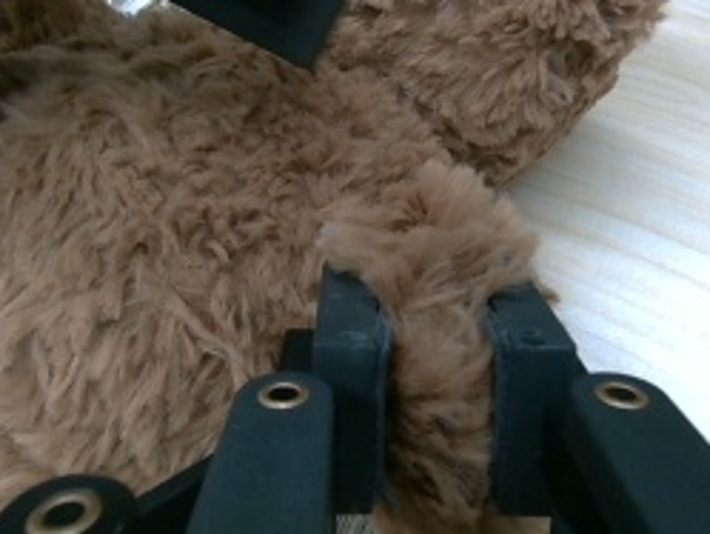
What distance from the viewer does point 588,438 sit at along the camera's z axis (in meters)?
0.07

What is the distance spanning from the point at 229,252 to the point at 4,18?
0.303 feet

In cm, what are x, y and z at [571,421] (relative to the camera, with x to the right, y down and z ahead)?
(2.5, 1.8, 7.2)

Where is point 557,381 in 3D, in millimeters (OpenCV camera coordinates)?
(26, 15, 79)

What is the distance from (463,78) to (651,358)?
10.3cm

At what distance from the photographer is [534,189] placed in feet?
0.75

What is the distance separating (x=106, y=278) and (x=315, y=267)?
3.9 cm

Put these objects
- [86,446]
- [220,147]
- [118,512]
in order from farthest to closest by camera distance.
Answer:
[220,147] > [86,446] > [118,512]

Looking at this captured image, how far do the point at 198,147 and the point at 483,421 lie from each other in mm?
87

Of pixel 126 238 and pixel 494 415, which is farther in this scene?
pixel 126 238

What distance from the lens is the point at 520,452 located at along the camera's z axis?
0.08 meters

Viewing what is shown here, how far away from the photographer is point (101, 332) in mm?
114

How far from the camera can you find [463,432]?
0.277ft

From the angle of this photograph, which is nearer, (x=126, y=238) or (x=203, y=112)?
(x=126, y=238)

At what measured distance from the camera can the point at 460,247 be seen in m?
0.10

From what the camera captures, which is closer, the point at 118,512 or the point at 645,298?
the point at 118,512

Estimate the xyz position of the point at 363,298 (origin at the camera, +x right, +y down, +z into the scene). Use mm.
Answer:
(1, 5, 93)

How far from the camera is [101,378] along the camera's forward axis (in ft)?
0.36

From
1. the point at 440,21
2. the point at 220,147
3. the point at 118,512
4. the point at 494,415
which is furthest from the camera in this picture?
the point at 440,21

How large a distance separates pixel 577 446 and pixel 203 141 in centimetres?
10.1

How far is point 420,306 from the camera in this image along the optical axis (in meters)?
0.09

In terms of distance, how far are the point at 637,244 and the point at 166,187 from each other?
0.522 feet

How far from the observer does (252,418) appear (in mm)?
70
